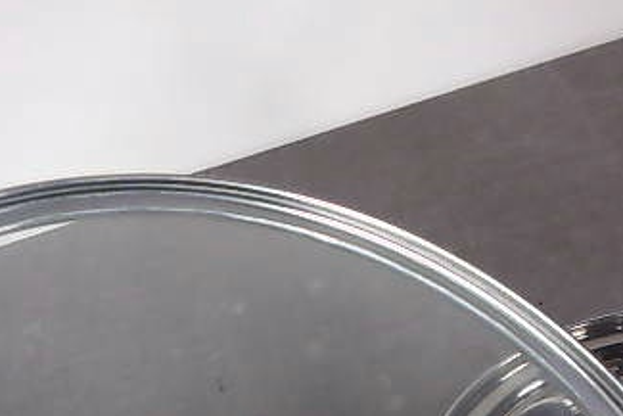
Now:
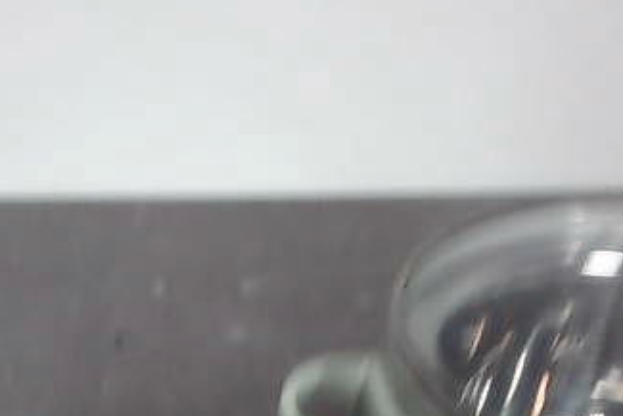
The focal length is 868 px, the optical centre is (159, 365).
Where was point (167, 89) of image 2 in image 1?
[198, 91]
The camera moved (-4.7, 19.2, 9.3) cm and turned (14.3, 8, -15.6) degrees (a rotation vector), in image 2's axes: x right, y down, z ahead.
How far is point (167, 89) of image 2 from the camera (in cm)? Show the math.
In image 1: (198, 91)
Lens distortion: small
Corrected for the turn = (198, 91) rotated by (-14.3, -8, 15.6) degrees = (119, 317)
Shift in y = 317 - 89 = 228 px
Pixels from centre = 317 - 365 = -48 px
Depth = (focal length × move down - pixels from centre × move ahead) / shift = (868 × 19.2 - (-48) × 9.3) / 228 = (16665.6 - (-446.4)) / 228 = 17112 / 228 = 75.1 cm
